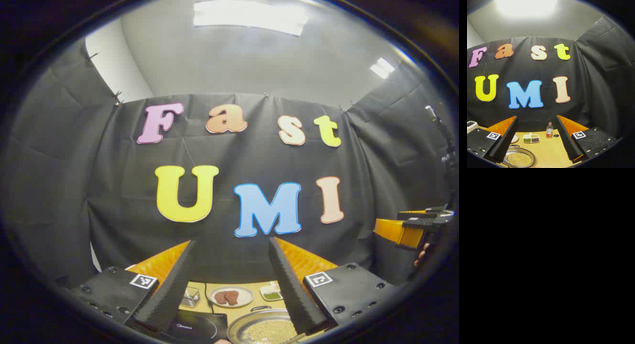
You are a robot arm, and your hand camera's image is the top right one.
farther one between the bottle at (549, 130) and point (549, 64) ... Point (549, 64).
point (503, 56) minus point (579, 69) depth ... -24.1 centimeters.
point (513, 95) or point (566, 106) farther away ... Point (566, 106).
